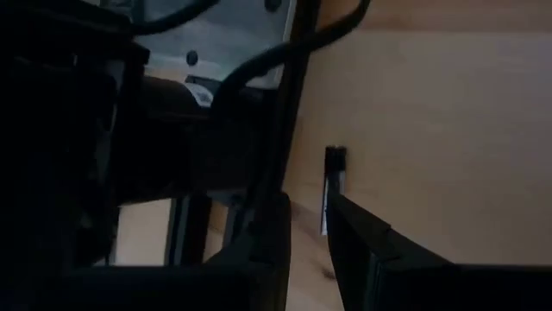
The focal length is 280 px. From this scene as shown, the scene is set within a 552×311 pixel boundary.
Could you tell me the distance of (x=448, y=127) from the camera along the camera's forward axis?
0.11 meters

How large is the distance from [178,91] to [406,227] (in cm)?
11.4

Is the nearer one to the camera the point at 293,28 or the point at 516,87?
the point at 516,87

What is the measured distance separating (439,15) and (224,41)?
0.10m

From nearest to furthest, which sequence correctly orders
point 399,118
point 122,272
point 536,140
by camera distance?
1. point 122,272
2. point 536,140
3. point 399,118

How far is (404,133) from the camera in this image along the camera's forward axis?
4.74 inches

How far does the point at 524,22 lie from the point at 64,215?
0.504ft

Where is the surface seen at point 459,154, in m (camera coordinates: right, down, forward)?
(0.072, -0.001, 0.109)

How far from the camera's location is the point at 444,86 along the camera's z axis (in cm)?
11.1

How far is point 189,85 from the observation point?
0.13 m

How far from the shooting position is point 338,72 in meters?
0.14

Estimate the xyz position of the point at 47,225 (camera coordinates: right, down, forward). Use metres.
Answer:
(-0.054, 0.016, 0.065)

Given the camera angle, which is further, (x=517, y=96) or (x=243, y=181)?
(x=243, y=181)

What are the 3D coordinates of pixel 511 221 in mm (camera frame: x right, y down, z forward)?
(86, 23, 101)

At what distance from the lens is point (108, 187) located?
9.9cm

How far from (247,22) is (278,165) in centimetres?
7.3

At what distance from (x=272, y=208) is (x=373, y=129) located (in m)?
0.07

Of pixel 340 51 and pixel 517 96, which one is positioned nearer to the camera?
pixel 517 96

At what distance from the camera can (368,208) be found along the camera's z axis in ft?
0.43

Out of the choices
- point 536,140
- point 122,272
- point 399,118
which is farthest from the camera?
point 399,118

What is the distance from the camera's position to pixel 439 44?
11.1cm

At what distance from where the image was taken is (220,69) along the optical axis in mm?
151

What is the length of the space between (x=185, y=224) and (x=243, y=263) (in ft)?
0.44
